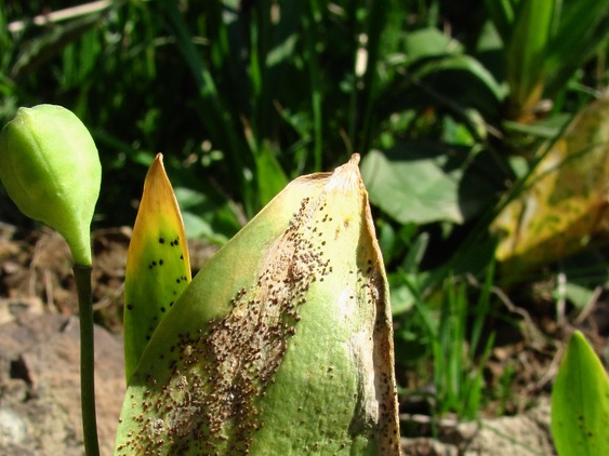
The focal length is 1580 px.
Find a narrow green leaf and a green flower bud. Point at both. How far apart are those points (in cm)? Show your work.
Narrow green leaf: at (153, 264), depth ≈ 26.4 cm
Green flower bud: at (53, 172), depth ≈ 25.6 cm
Gap in the image plane ≈ 2.1 cm
Depth gap = 26.4 - 25.6 = 0.8 cm
Distance = √(gap in the image plane² + depth gap²) = √(2.1² + 0.8²) = 2.2 cm
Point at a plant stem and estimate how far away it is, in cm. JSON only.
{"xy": [90, 391], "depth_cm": 25.9}
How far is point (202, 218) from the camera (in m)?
0.481
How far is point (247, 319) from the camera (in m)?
0.245
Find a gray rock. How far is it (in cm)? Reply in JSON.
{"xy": [10, 443], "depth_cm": 39.2}
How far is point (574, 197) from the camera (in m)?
0.462
